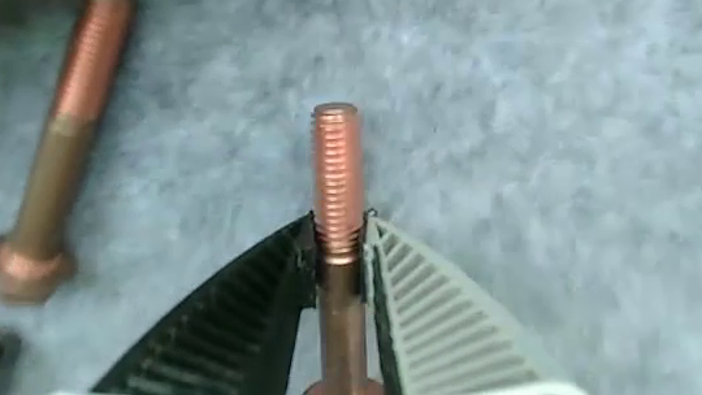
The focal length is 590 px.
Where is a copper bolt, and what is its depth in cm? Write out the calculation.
Pixel: (25, 264)
Opposite edges: (9, 301), (132, 14)
Span in the image = sqrt((132 - 9)^2 + (301 - 14)^2) = 312 px
Physical span ≈ 6.8 cm
Depth = focal length * physical span / span in the image = 590 * 6.8 / 312 = 12.9 cm
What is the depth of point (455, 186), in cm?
12.8
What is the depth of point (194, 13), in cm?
11.5
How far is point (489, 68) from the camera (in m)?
0.117
